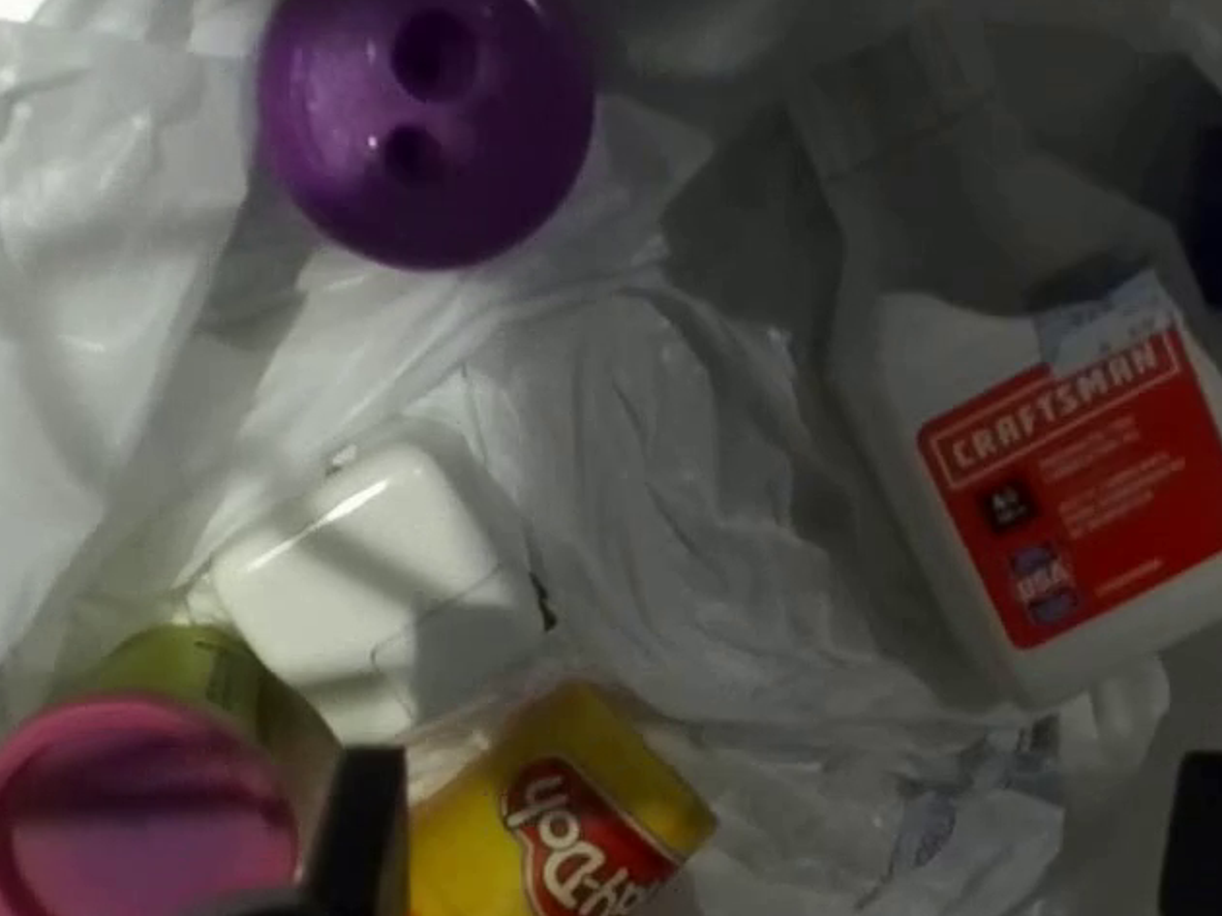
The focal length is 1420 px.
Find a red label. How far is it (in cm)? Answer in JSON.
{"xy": [1083, 471], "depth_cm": 23.2}
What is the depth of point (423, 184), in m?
0.19
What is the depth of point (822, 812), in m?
0.28
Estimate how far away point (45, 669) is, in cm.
24.8
